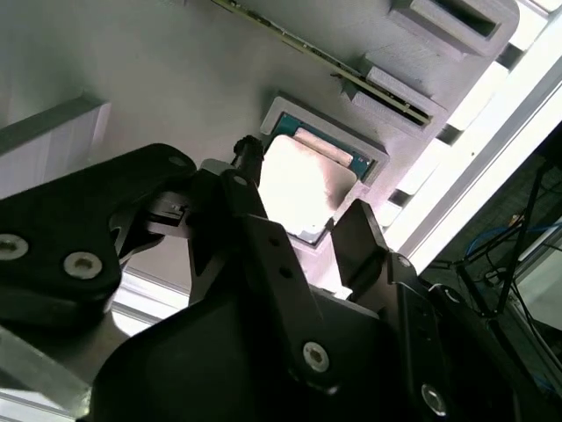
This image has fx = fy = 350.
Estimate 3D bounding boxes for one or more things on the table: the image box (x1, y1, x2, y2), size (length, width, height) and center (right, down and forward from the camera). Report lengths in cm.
gray rectangular block: [344, 57, 449, 141], [5.1, 1.7, 2.9], [5.1, -4.4, 14.6] cm

